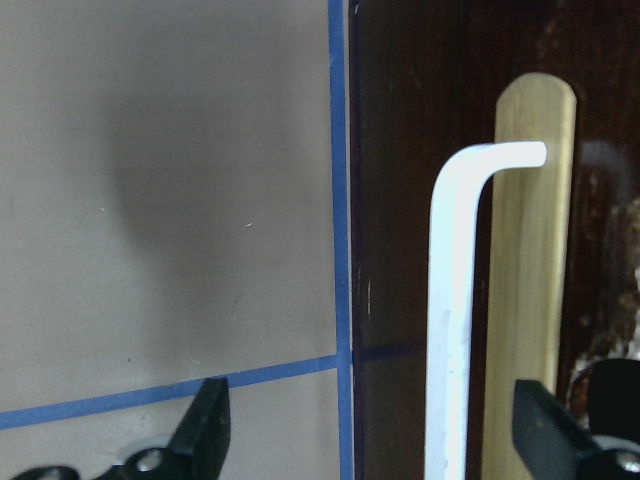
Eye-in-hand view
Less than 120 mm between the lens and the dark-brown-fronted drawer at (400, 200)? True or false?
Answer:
false
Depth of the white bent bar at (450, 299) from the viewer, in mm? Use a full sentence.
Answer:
Seen from the camera, the white bent bar at (450, 299) lies at a depth of 136 mm.
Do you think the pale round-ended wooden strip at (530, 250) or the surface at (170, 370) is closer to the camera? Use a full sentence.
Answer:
Of the pale round-ended wooden strip at (530, 250) and the surface at (170, 370), the camera is closer to the pale round-ended wooden strip at (530, 250).
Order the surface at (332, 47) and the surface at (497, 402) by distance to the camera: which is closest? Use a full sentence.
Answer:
Of the surface at (332, 47) and the surface at (497, 402), the one in front from the camera's view is the surface at (497, 402).
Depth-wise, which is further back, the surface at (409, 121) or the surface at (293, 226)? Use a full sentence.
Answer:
Out of the surface at (409, 121) and the surface at (293, 226), the one further from the camera is the surface at (293, 226).
